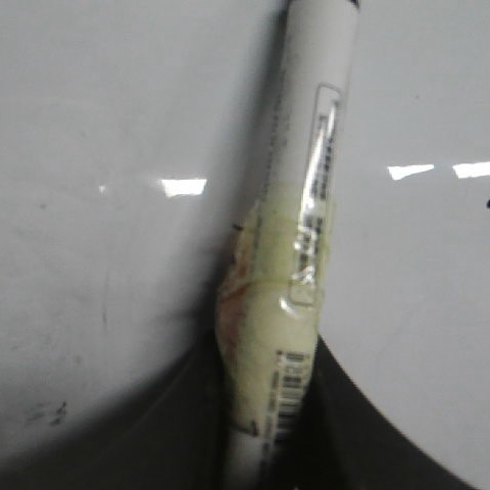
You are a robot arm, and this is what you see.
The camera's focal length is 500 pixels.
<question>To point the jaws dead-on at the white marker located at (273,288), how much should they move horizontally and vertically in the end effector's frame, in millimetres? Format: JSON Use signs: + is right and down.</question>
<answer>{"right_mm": 2, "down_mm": -29}</answer>
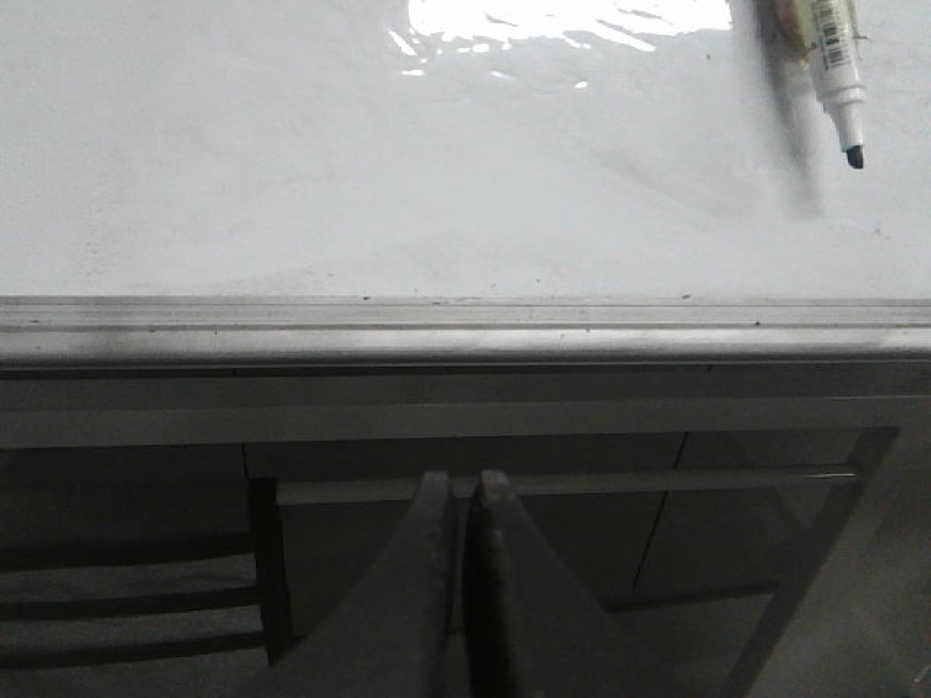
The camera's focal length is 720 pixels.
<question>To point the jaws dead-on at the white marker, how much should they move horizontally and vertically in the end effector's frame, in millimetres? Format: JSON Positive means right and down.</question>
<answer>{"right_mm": 126, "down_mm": -79}</answer>
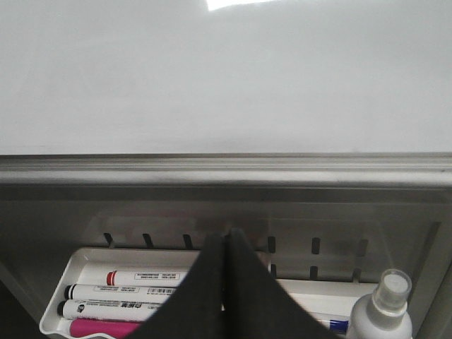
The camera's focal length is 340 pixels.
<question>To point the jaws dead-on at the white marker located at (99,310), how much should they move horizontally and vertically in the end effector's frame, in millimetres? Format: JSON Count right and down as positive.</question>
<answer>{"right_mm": -114, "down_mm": 164}</answer>
